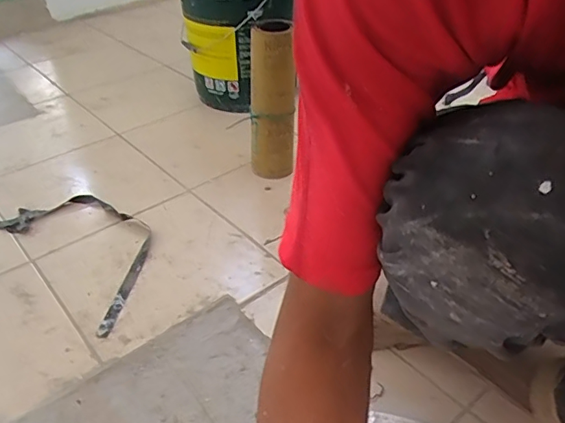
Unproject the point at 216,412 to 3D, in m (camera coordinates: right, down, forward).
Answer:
(-0.078, 0.239, 0.586)

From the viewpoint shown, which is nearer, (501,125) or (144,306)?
(501,125)

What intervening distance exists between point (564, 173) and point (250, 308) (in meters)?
0.547

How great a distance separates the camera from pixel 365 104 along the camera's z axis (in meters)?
0.270

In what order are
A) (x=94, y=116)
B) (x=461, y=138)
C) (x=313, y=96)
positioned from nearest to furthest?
1. (x=461, y=138)
2. (x=313, y=96)
3. (x=94, y=116)

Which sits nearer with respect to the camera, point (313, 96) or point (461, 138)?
point (461, 138)

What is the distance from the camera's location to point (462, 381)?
2.030ft

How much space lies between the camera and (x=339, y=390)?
338 millimetres

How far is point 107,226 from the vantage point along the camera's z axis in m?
0.874

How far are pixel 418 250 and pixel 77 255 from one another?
714 mm

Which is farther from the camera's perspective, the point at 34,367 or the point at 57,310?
the point at 57,310

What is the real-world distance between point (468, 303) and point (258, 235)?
24.26 inches

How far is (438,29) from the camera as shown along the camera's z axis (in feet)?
0.784

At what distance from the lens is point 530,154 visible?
218mm

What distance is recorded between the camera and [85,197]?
927 millimetres

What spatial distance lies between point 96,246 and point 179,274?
0.558 feet

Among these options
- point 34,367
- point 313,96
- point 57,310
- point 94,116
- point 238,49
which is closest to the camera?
point 313,96

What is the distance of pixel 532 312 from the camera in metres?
0.223

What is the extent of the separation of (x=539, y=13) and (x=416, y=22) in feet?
0.178

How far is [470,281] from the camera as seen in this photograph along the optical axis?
0.742ft

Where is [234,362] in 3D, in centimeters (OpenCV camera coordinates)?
(-6.2, 19.6, 64.0)

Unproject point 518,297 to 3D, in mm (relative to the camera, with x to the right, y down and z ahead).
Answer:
(103, 38, 220)
